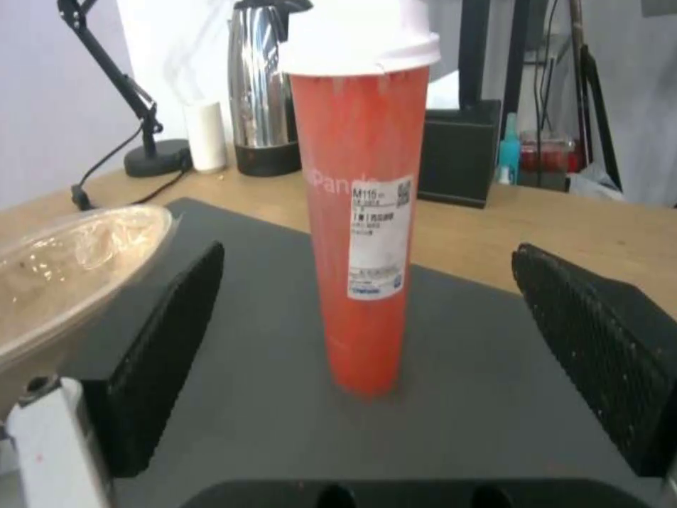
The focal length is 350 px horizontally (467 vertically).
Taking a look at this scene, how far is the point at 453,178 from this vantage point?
0.487 metres

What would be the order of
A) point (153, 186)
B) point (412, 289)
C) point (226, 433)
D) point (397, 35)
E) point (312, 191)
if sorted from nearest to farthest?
point (397, 35)
point (312, 191)
point (226, 433)
point (412, 289)
point (153, 186)

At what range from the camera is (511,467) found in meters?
0.206

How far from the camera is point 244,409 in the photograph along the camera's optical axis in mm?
249

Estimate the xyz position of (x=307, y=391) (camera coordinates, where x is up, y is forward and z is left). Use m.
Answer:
(-0.077, 0.258, 0.023)

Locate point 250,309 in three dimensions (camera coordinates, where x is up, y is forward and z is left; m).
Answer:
(-0.041, 0.340, 0.087)

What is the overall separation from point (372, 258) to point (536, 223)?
0.340 metres

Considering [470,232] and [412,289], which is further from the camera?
[470,232]

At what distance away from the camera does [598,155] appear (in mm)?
2266

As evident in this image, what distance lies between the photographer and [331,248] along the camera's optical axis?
0.205m

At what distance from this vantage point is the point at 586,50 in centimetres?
191.0

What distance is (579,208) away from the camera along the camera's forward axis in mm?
475

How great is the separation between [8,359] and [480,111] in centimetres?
52.7

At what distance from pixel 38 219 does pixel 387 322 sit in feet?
2.011

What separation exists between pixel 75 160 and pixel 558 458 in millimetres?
1219

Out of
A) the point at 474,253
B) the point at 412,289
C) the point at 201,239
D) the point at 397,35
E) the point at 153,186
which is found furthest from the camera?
the point at 153,186

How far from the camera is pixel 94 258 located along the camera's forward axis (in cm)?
33.8

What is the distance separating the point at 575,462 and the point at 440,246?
22.9 cm

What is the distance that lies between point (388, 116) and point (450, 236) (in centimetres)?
28.6

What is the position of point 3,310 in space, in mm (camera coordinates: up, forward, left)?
(-35, 280, 273)

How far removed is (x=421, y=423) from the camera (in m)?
0.233

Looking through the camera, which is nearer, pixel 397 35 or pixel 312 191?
pixel 397 35
